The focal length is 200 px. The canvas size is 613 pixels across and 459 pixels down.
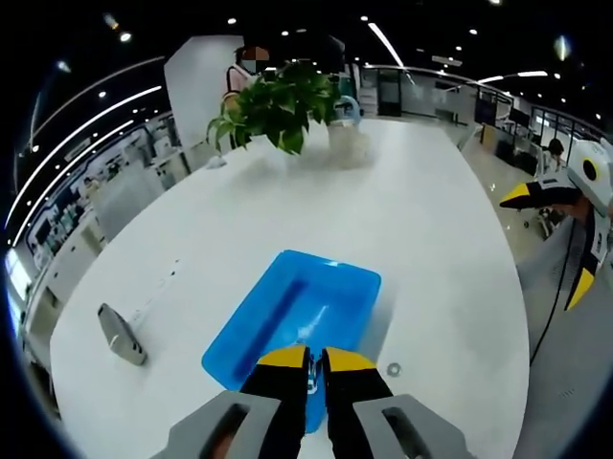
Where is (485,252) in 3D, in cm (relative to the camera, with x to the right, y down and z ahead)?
(28.9, 0.9, 26.0)

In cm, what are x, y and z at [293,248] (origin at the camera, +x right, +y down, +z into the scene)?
(-3.8, 0.0, 32.4)

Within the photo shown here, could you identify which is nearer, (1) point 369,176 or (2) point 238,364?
(2) point 238,364

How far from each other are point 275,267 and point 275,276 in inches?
0.47

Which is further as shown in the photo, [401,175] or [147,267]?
[401,175]

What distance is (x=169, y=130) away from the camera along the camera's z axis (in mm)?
2878

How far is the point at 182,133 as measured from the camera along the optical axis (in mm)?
2262

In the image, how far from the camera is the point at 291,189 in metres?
0.478

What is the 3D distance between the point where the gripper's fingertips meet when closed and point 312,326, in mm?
112

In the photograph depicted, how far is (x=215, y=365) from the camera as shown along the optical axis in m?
0.157

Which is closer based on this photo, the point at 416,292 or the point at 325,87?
the point at 416,292

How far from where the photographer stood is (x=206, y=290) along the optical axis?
0.279 m

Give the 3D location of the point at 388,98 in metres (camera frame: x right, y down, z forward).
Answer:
(2.084, -4.380, 4.475)

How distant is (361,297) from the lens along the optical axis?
0.227 m

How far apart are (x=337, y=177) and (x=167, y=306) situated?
1.572ft

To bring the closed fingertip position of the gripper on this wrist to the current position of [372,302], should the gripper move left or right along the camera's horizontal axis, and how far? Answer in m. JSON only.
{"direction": "right", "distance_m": 0.049}

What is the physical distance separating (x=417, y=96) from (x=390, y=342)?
666.6cm

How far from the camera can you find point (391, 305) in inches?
9.03

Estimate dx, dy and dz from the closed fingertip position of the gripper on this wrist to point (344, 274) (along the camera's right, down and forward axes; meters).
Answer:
(0.026, -0.029, 0.105)

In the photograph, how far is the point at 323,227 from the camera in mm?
355

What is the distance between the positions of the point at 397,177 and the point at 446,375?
45.8 cm

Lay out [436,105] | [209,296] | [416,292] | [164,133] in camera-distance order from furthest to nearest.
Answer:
[436,105]
[164,133]
[209,296]
[416,292]

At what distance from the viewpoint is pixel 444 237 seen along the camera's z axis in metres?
0.300

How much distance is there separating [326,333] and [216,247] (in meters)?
0.261

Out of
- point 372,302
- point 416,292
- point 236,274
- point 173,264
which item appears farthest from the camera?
point 173,264

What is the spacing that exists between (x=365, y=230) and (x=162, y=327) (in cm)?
37.3

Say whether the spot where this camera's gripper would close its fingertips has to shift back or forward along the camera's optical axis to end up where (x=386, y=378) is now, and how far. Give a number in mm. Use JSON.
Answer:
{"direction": "forward", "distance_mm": 52}
